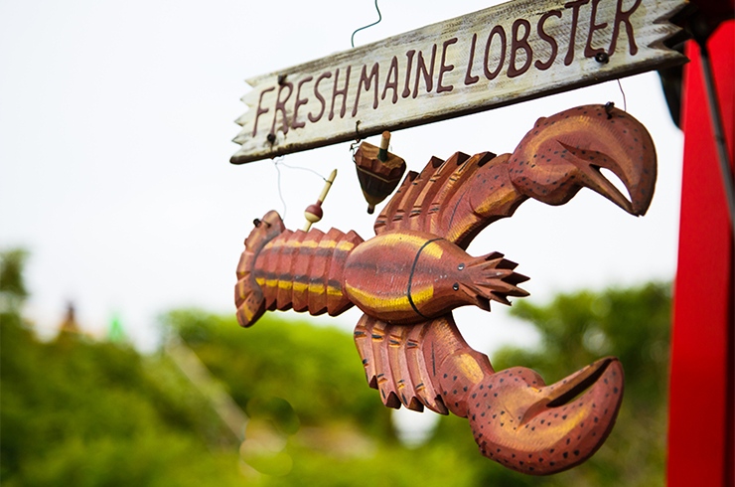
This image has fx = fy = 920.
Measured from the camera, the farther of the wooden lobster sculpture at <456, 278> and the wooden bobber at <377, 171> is the wooden bobber.
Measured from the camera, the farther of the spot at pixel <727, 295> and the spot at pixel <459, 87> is the spot at pixel <727, 295>.
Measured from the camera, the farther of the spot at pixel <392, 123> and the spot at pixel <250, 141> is the spot at pixel <250, 141>.
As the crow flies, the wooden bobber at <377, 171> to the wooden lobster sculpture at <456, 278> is 22.9 cm.
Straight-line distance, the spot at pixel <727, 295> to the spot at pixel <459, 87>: 53.8 cm.
